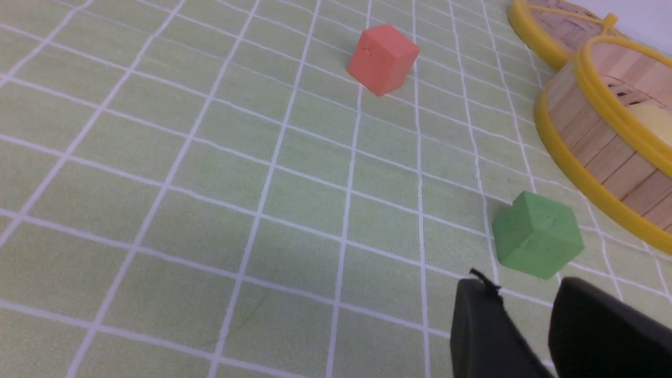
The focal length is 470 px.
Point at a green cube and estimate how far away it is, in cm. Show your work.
Pixel: (538, 241)
Edges: (525, 273), (550, 199)
Apparent span = √((550 − 525)² + (273 − 199)²) = 78 px
Actual span ≈ 4.8 cm
Distance from the camera = focal length × actual span ÷ apparent span = 470 × 4.8 ÷ 78 = 28.9 cm
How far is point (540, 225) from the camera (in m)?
0.275
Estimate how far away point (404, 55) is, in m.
0.347
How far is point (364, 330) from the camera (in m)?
0.226
